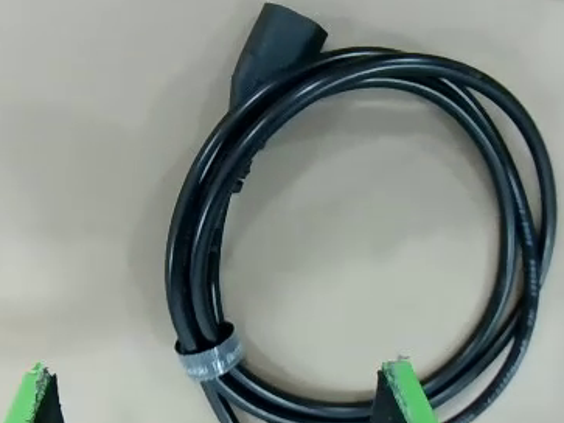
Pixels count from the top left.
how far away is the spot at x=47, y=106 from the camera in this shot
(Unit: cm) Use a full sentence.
Seen from the camera, the spot at x=47, y=106 lies at a depth of 17.9 centimeters.
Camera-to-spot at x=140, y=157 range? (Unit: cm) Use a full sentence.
Relative to the camera, the spot at x=140, y=157 sits at a depth of 18.7 centimeters.
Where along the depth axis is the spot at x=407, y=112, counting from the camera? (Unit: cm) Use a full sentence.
Seen from the camera, the spot at x=407, y=112 lies at a depth of 19.5 centimeters.
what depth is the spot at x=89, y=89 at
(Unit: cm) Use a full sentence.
Looking through the camera, the spot at x=89, y=89 is about 18.0 centimeters away.
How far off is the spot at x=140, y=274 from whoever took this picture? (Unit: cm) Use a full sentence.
Along the camera's viewing axis, the spot at x=140, y=274 is 19.5 centimeters out.
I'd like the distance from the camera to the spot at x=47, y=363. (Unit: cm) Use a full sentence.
The picture puts the spot at x=47, y=363 at a depth of 19.8 centimeters.
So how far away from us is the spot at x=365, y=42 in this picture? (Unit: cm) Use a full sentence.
Judging by eye, the spot at x=365, y=42 is 18.9 centimeters from the camera.
